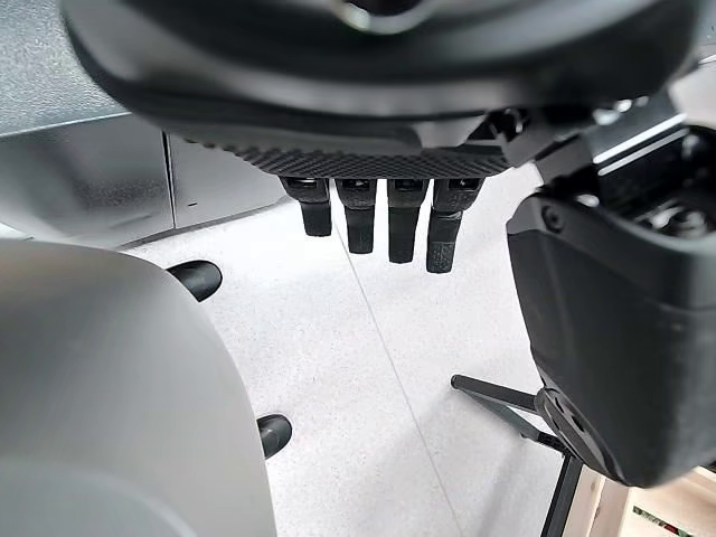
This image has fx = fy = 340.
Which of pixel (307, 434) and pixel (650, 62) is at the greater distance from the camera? pixel (307, 434)
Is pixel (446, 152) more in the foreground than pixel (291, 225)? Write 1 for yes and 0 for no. 1
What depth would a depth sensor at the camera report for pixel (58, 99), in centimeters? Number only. 15.3
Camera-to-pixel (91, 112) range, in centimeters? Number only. 16.6
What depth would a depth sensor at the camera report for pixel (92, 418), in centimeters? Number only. 8.9
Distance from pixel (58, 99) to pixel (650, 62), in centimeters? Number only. 21.9
